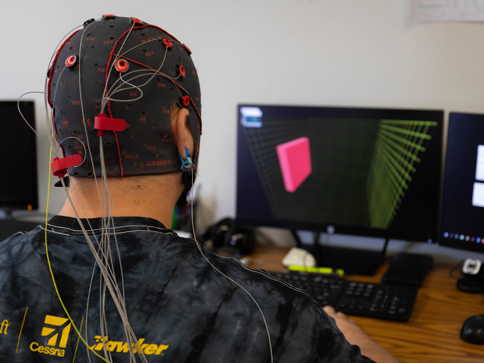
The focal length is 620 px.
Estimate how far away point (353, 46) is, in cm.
145.0
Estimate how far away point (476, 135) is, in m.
1.290
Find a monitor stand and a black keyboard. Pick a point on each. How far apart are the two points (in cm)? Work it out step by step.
Monitor stand: at (344, 257), depth ~ 147.6 cm
Black keyboard: at (355, 294), depth ~ 127.3 cm
Gap across the image ~ 5.3 cm
Depth gap = 147.6 - 127.3 = 20.3 cm
Total distance = sqrt(gap across the image**2 + depth gap**2) = sqrt(5.3**2 + 20.3**2) = 21.0 cm
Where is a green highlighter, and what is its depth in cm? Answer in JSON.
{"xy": [315, 269], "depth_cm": 140.2}
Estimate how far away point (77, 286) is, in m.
0.891
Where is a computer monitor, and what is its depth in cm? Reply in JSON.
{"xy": [339, 170], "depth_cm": 142.2}
